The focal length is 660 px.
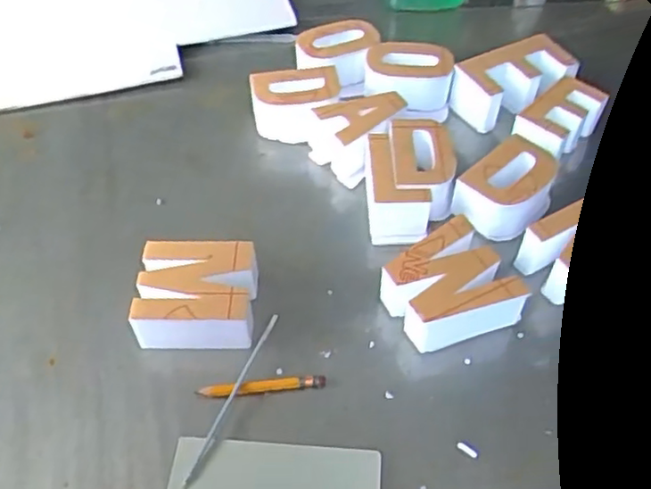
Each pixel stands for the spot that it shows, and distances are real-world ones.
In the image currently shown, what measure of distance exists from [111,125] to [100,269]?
0.569 feet

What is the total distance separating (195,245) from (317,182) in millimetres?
155

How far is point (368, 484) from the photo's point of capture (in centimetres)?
43.3

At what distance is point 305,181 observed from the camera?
0.618 metres

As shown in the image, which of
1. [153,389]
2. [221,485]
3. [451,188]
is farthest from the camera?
[451,188]

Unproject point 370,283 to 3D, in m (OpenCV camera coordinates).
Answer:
(0.036, 0.031, 0.535)

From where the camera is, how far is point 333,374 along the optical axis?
0.488 m

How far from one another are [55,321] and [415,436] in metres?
0.280

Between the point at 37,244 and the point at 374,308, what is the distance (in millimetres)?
289

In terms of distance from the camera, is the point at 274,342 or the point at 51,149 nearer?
the point at 274,342

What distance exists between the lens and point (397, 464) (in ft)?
1.461

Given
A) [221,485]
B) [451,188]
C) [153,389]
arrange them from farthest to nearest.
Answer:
1. [451,188]
2. [153,389]
3. [221,485]

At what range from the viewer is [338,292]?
1.748ft

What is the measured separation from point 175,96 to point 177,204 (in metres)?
0.153

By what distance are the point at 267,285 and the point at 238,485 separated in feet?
0.524

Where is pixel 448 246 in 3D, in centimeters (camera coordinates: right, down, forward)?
(9.3, 0.2, 50.6)

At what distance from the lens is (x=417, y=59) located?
0.657 metres

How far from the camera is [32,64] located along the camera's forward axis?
144.7cm

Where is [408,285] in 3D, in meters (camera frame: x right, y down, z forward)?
(0.061, 0.030, 0.484)

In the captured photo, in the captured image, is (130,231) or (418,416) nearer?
(418,416)

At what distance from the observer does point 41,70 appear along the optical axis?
1461mm

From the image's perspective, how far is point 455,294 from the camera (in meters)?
0.474
